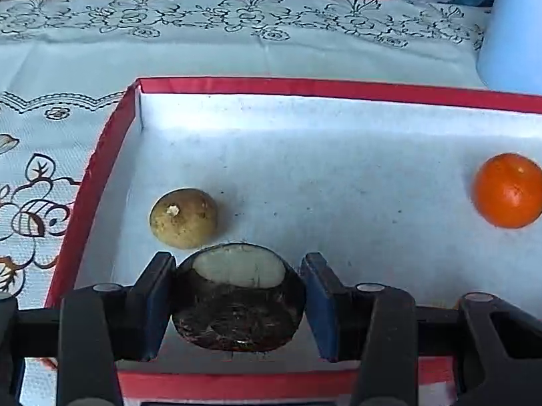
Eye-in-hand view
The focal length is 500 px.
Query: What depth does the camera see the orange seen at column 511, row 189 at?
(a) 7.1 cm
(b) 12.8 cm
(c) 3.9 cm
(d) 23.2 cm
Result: d
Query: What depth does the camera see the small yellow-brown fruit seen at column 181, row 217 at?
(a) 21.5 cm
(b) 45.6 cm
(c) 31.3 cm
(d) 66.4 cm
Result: a
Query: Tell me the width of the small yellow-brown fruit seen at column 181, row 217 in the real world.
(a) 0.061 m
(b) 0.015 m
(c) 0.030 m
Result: c
